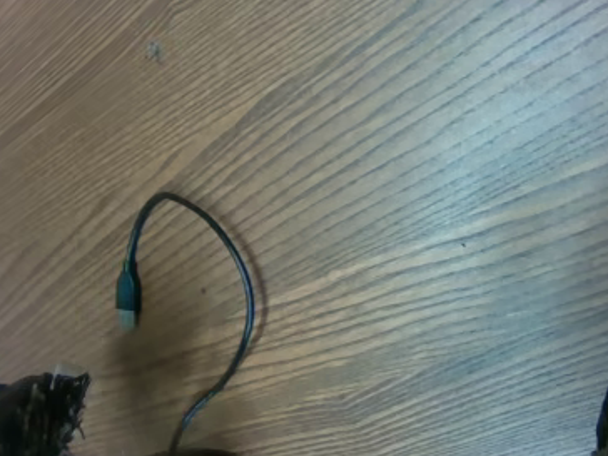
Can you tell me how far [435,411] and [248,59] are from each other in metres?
0.246

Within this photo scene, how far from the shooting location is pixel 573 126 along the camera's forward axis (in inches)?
10.42

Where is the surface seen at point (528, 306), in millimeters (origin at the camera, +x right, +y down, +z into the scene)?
(121, 42, 286)

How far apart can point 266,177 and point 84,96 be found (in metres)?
0.170

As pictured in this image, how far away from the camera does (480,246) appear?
29.4 cm

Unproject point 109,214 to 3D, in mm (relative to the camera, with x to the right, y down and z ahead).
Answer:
(-146, -10, 417)

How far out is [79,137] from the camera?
0.422 m

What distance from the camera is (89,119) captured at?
1.363 feet

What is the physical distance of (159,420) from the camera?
1.370ft

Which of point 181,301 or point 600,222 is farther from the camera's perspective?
point 181,301

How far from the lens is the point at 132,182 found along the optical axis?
40.3 cm

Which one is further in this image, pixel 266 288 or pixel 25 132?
pixel 25 132

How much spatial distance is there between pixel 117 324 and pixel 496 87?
12.64 inches

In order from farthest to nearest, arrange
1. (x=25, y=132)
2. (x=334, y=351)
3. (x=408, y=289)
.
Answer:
1. (x=25, y=132)
2. (x=334, y=351)
3. (x=408, y=289)

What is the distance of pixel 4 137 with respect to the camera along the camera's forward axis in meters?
0.462

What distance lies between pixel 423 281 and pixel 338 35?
0.502ft

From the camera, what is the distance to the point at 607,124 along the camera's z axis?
258mm
